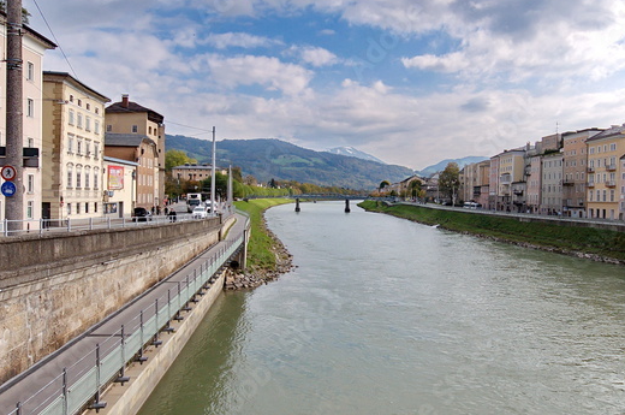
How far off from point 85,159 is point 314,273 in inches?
694

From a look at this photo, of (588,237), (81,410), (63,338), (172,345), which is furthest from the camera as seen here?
(588,237)

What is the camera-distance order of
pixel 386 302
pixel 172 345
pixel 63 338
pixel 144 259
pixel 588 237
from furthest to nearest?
pixel 588 237, pixel 386 302, pixel 144 259, pixel 172 345, pixel 63 338

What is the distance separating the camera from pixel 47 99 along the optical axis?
103ft

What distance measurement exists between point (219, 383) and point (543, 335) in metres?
13.5

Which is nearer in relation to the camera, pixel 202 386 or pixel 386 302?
pixel 202 386

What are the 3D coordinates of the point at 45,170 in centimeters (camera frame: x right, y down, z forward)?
(-1595, -225, 3137)

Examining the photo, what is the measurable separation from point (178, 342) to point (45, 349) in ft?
16.7

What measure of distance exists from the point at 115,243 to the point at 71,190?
60.1 ft

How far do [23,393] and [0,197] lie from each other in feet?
62.1

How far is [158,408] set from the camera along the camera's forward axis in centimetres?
1361

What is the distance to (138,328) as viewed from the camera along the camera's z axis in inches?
536

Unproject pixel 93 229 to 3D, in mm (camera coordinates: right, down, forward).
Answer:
(-6835, 671, 16367)

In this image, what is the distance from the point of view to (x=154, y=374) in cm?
1416

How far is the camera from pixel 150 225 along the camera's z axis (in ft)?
70.7

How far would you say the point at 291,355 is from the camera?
1803 cm

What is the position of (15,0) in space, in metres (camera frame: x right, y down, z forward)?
(-7.63, -5.34, 13.44)

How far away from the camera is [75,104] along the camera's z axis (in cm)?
3372

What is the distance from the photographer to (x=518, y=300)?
90.7 ft

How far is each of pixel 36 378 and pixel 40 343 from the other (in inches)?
60.4

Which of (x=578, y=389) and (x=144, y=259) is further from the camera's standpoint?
(x=144, y=259)

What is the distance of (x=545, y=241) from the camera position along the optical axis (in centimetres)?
5478

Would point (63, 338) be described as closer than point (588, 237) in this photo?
Yes
